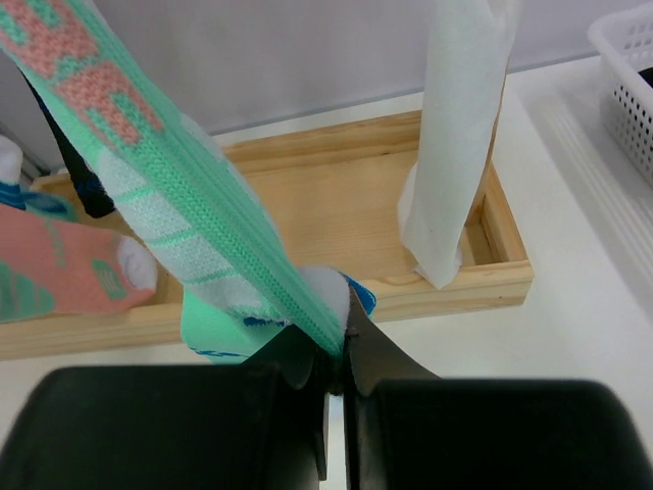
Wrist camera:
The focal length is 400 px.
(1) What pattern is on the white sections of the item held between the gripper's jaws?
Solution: Thin green stripes
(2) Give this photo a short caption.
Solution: Robot gripper picking up a sock
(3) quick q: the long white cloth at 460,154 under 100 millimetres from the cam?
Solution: No
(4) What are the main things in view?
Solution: Socks, a wooden tray, a hanging white cloth or paper, a white basket, black gripper jaws
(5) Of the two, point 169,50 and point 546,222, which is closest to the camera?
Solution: Point 546,222
